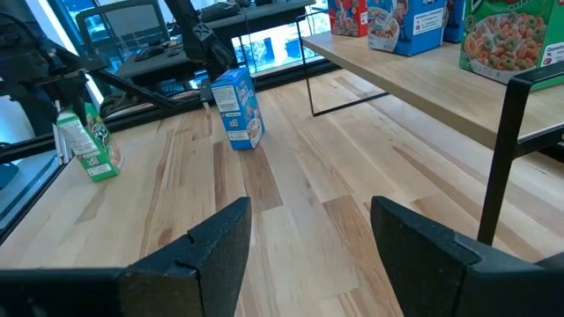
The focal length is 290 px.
**To grasp the green cereal box at (89, 139), what opening width is needed?**
~0.066 m

**Give an estimate of the overall length of the green cereal box at (89, 139).**
~0.129 m

**If I drew a straight line from the blue cereal box at (232, 86) to the green cereal box at (89, 139), how long would it be?**
~0.260 m

**From the camera, how far is the blue cereal box at (232, 86)?**
~0.440 m

